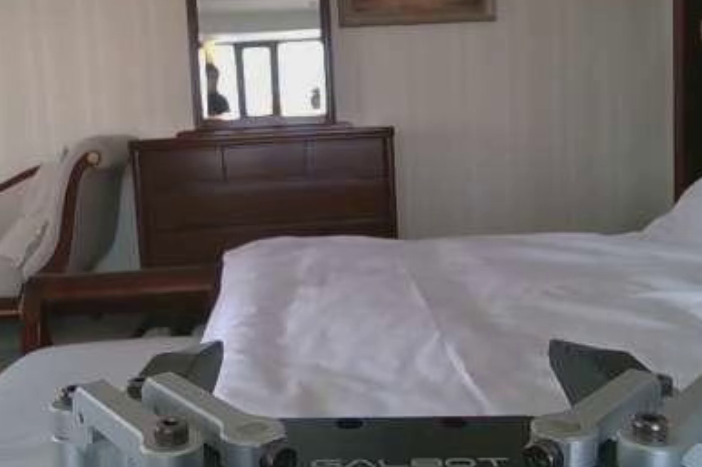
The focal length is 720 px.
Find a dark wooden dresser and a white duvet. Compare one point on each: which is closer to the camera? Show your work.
Dark wooden dresser: pixel (213, 191), depth ~ 317.4 cm
White duvet: pixel (342, 326), depth ~ 104.0 cm
Compare the depths: 104.0 < 317.4
Answer: white duvet
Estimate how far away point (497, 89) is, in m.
3.715
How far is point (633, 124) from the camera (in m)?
3.783
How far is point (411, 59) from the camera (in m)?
3.663
